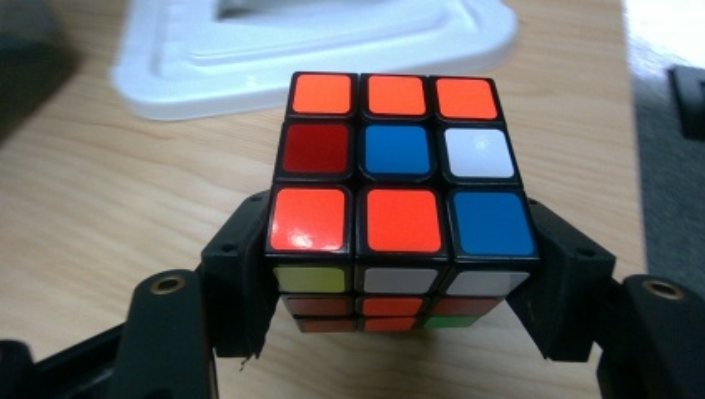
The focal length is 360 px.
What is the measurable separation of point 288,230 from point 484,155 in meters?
0.046

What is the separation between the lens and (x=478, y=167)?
3.12 inches

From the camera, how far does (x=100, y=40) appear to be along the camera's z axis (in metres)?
0.237

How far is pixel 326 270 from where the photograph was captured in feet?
0.235

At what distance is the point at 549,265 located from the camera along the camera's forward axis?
0.070 metres

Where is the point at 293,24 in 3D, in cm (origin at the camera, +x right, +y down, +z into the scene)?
(-3.6, -10.9, 22.5)

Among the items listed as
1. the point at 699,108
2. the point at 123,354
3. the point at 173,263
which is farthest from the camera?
the point at 699,108

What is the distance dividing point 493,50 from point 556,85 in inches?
1.59

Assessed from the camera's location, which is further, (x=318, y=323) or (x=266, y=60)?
(x=266, y=60)

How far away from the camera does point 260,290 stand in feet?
0.239

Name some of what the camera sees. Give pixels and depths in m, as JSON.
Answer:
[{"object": "lid", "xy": [315, 42], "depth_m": 0.216}, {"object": "colour cube", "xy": [399, 206], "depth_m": 0.074}]

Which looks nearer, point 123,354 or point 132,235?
point 123,354

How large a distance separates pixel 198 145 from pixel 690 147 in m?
1.275

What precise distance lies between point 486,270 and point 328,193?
35mm

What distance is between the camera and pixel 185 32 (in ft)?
0.740

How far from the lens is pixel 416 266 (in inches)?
2.72

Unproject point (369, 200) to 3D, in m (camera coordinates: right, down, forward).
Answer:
(0.004, 0.000, 0.074)

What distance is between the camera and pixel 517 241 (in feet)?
0.235
